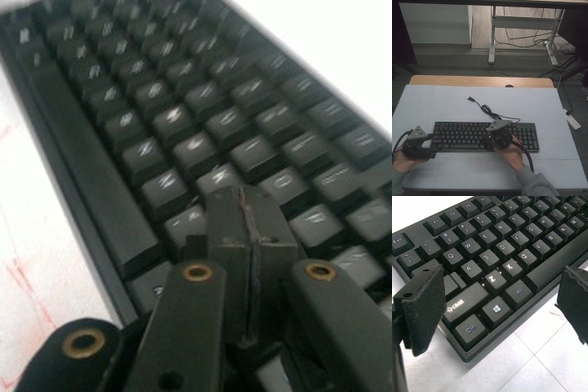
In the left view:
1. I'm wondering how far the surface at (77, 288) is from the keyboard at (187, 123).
8.0 cm
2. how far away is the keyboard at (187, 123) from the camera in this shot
15.2 cm
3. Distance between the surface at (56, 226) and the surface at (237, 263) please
10.3 cm
